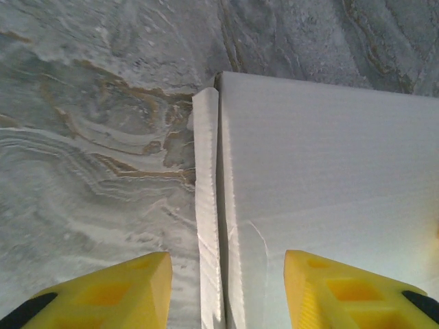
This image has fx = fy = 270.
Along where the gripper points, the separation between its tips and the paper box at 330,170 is 7.0 cm.
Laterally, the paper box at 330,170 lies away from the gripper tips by 6.0 cm right.
